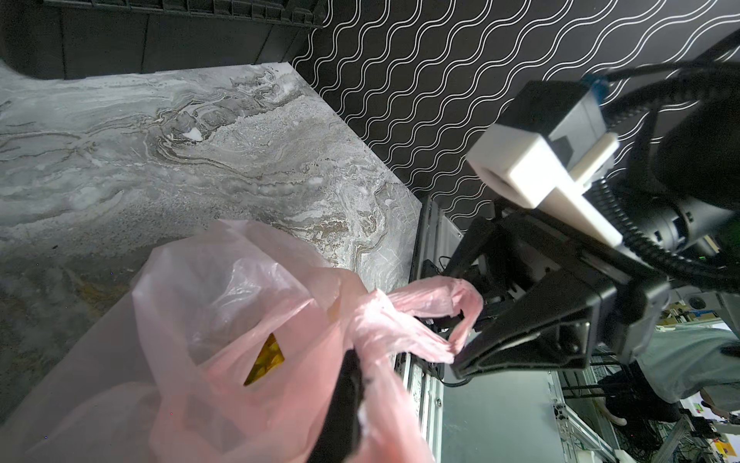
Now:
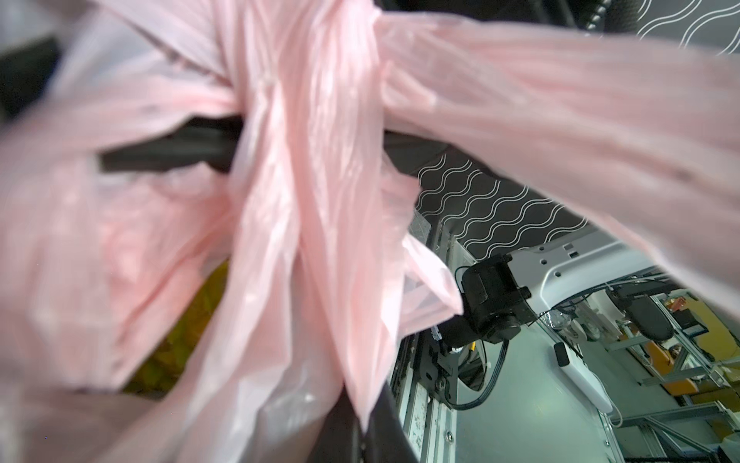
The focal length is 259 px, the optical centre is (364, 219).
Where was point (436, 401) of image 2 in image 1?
[428, 375]
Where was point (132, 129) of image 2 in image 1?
out of view
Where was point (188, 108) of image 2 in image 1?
out of view
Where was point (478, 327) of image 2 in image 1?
hidden
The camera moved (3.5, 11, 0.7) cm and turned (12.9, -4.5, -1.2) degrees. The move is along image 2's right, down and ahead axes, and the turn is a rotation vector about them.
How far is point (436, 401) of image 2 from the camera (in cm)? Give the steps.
In image 1: (428, 375)
Lens distortion: small, but non-square pixels can throw off triangulation
Depth by eye ≈ 33.4 cm
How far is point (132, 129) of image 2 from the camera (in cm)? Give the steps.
In image 1: out of view, so can't triangulate
Depth by eye ≈ 4.9 cm
